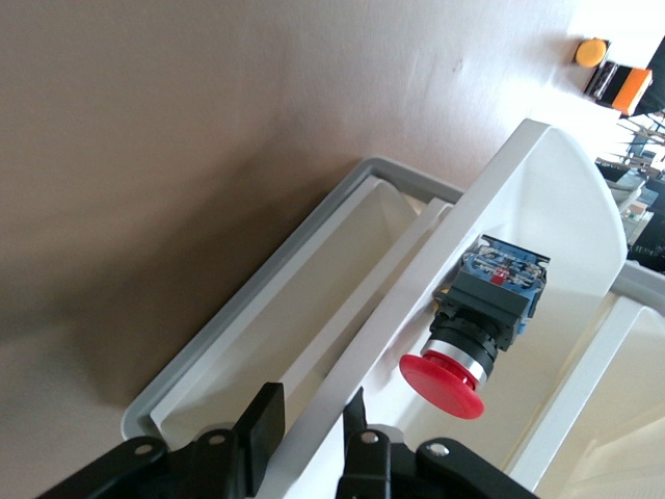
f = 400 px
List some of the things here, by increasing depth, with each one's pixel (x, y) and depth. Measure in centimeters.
- red emergency stop button: [440, 379], 15.5 cm
- gray plastic tray: [136, 420], 27.2 cm
- orange and black device: [620, 87], 80.9 cm

